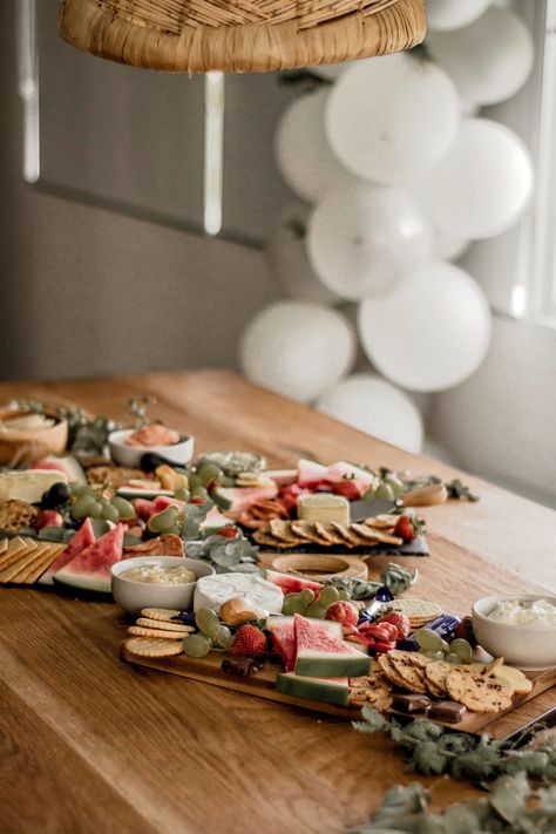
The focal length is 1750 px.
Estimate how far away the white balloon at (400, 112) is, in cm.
295.8
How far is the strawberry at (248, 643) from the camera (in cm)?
163.2
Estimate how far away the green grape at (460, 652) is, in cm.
163.1
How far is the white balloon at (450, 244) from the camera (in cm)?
329.2
